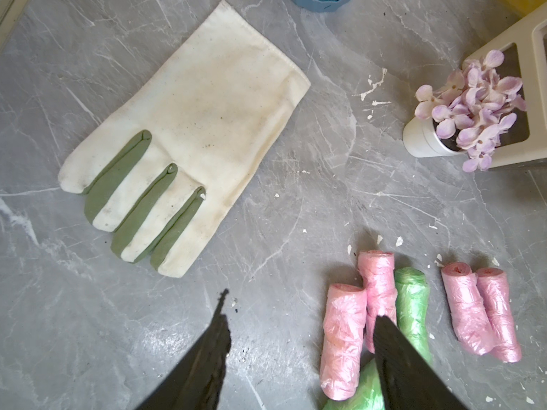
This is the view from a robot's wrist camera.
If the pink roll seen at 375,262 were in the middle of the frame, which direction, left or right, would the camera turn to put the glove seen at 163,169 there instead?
left
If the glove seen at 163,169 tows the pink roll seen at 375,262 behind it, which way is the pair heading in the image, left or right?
left
